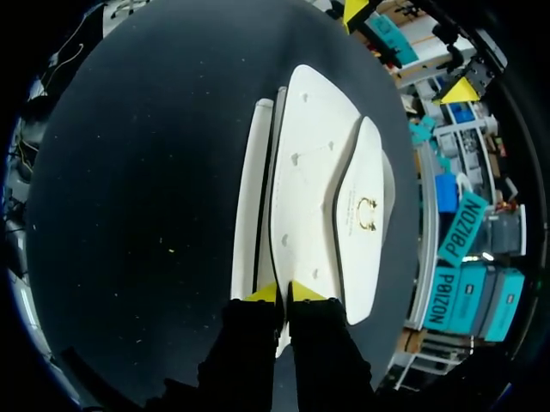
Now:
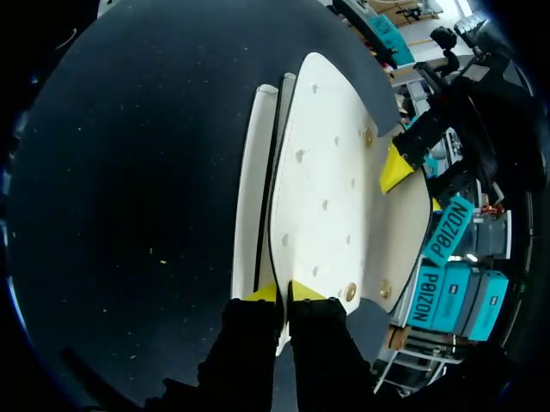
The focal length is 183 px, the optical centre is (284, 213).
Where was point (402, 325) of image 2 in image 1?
[418, 328]
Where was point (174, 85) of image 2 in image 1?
[179, 97]
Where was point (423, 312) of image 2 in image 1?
[439, 313]
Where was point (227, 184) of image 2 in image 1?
[230, 183]
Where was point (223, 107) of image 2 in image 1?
[225, 115]
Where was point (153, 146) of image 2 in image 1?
[163, 151]
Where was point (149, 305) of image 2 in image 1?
[156, 293]
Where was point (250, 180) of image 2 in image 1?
[251, 179]
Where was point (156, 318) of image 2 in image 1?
[163, 305]
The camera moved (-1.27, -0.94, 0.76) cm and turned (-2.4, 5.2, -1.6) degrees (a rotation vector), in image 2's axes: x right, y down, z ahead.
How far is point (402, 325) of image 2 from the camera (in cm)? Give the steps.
Match in image 1: (418, 328)
Lens distortion: too large to triangulate
Estimated depth ≈ 68.4 cm
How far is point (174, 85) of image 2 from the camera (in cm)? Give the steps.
Match in image 1: (179, 97)
Lens distortion: too large to triangulate
Estimated depth ≈ 8.6 cm
